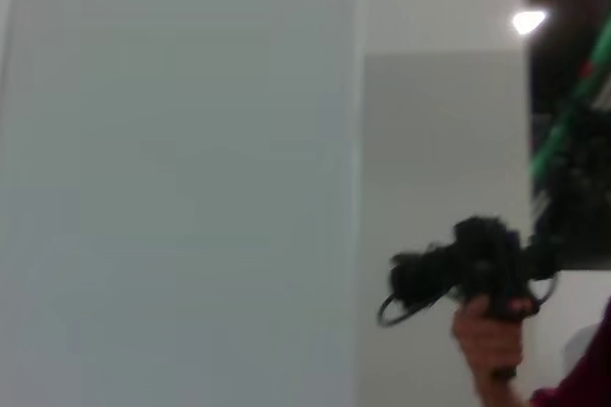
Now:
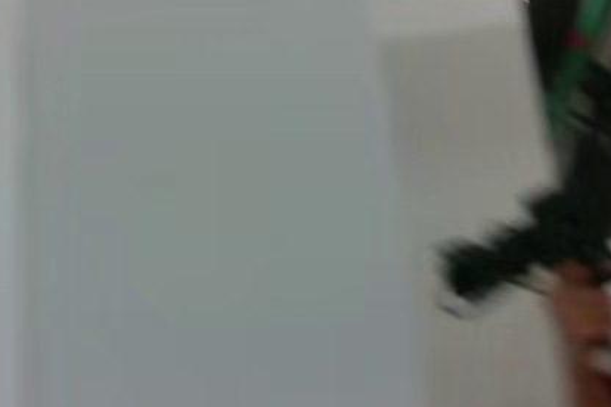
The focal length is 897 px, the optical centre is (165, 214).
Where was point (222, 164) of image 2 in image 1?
[153, 155]
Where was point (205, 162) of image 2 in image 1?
[137, 152]
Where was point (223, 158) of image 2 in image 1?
[155, 149]
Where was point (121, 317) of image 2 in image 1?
[38, 300]
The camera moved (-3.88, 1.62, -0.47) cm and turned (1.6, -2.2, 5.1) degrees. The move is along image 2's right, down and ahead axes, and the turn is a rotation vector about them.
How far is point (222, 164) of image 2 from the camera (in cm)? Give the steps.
Same point in image 1: (153, 155)
Lens distortion: small
With the camera's turn undone = (153, 155) rotated by (-1.6, 2.2, -5.1) degrees = (183, 180)
Disparity in x = 183 - 222 = -39 px
Pixels from centre = 183 - 165 = 18 px
Depth = (focal length * move right - pixels from centre * move ahead) / disparity = (897 * (-3.88) - 18 * (-0.47)) / (-39) = (-3480.36 - (-8.46)) / (-39) = -3471.9 / (-39) = 89.0 cm
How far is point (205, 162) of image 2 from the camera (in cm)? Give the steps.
Same point in image 1: (137, 152)
Lens distortion: small
With the camera's turn undone = (137, 152) rotated by (-1.6, 2.2, -5.1) degrees = (167, 178)
Disparity in x = 167 - 205 = -38 px
Pixels from centre = 167 - 165 = 2 px
Depth = (focal length * move right - pixels from centre * move ahead) / disparity = (897 * (-3.88) - 2 * (-0.47)) / (-38) = (-3480.36 - (-0.94)) / (-38) = -3479.42 / (-38) = 91.6 cm
